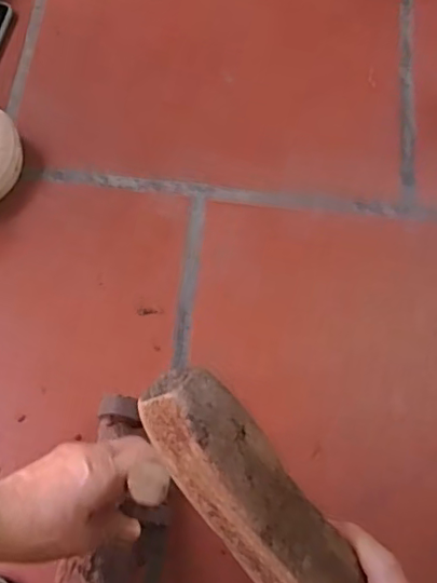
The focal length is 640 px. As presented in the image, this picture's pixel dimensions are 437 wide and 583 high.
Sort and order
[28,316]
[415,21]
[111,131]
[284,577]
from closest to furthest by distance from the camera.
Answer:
[284,577] < [28,316] < [111,131] < [415,21]

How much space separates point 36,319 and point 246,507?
46.2cm

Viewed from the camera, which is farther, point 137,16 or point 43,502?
point 137,16

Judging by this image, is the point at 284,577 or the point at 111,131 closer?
the point at 284,577

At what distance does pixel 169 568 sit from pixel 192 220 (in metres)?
0.391

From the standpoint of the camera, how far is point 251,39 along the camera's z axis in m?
0.889

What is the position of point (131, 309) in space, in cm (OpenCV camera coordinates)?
(-10.2, 2.1, 72.7)

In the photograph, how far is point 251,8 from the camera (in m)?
0.898

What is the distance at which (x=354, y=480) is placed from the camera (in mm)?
656

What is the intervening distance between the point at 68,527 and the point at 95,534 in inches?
1.01

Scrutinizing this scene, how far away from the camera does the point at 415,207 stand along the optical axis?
2.670 feet

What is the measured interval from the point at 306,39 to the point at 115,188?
338 mm

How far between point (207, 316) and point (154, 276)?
79 millimetres

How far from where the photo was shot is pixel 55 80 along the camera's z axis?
815mm

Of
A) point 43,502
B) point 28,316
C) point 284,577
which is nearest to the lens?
point 284,577

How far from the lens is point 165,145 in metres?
0.849

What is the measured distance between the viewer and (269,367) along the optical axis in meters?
0.709

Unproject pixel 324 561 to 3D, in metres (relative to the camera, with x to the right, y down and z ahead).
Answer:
(0.056, 0.146, 0.345)

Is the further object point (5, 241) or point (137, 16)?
point (137, 16)

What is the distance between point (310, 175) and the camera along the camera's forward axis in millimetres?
851

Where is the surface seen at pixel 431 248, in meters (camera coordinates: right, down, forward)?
(0.252, -0.050, 0.795)

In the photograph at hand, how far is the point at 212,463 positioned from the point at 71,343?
42.4 centimetres

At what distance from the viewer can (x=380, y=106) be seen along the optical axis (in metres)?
0.864
